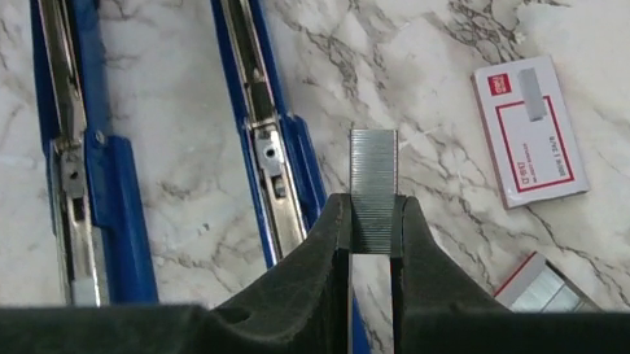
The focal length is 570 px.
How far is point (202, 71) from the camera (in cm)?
28.8
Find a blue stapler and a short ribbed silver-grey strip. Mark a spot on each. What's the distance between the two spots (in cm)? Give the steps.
Blue stapler: pixel (281, 164), depth: about 24.8 cm
Short ribbed silver-grey strip: pixel (372, 178), depth: about 14.0 cm
Gap across the image: about 4.5 cm
Depth gap = 24.8 - 14.0 = 10.8 cm
Distance = sqrt(gap across the image^2 + depth gap^2) = sqrt(4.5^2 + 10.8^2) = 11.7 cm
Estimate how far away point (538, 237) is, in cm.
26.2
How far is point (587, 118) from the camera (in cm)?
27.6
